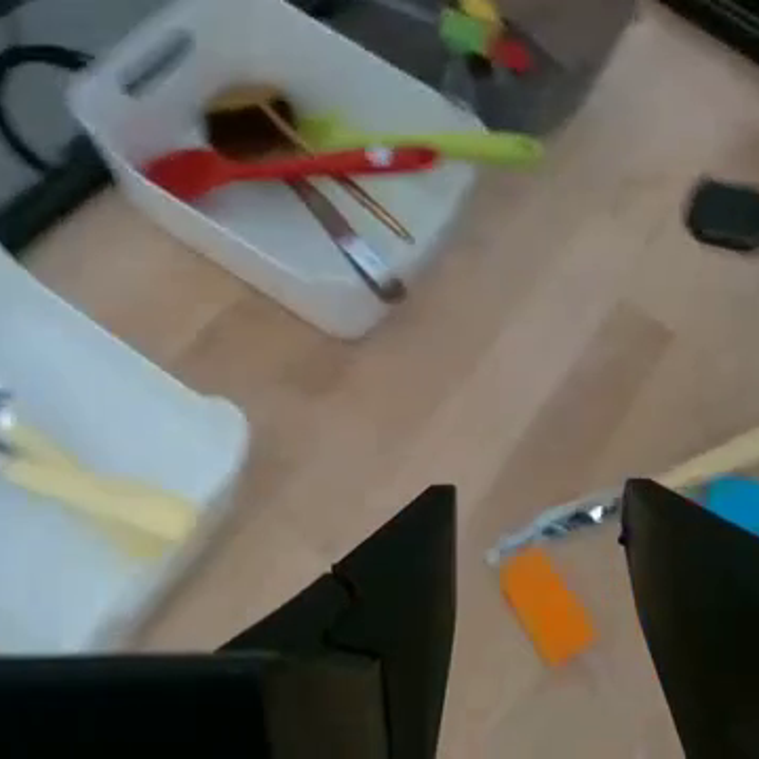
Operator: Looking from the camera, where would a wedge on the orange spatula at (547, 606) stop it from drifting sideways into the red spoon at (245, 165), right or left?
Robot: left
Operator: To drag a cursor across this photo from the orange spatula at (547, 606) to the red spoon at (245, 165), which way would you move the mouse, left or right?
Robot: left
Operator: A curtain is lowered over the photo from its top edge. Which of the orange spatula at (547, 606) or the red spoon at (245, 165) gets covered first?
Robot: the red spoon
